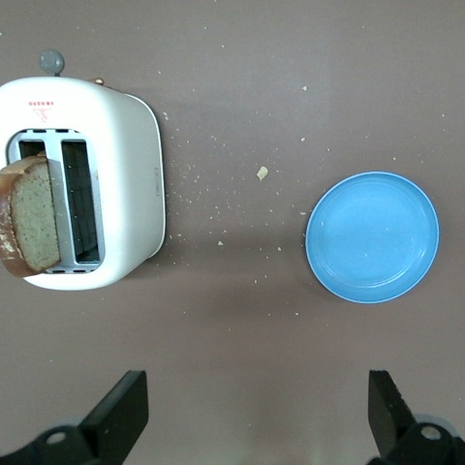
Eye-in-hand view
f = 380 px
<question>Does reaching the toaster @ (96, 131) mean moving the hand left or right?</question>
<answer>left</answer>
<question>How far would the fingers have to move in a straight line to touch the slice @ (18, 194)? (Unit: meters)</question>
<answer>0.296</answer>
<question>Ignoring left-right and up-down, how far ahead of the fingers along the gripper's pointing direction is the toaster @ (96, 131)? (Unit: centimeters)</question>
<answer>22.4</answer>
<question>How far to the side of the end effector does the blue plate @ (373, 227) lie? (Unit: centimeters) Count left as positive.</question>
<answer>-14.7</answer>
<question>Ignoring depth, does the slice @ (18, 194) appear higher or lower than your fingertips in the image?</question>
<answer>higher</answer>
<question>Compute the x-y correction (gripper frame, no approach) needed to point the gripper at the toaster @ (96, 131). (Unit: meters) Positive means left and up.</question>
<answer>(0.178, 0.149)</answer>
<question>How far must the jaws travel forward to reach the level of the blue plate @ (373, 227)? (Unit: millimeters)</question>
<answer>411</answer>
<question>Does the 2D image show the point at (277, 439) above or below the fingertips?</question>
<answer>below</answer>
